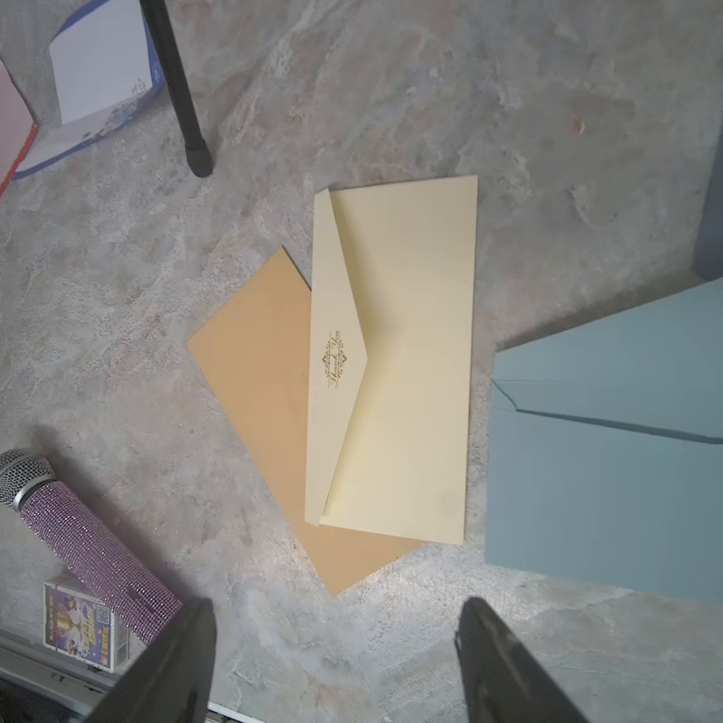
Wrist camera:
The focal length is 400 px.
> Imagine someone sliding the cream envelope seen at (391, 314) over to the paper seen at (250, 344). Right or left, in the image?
left
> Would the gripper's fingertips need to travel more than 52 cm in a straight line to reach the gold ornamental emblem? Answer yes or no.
no
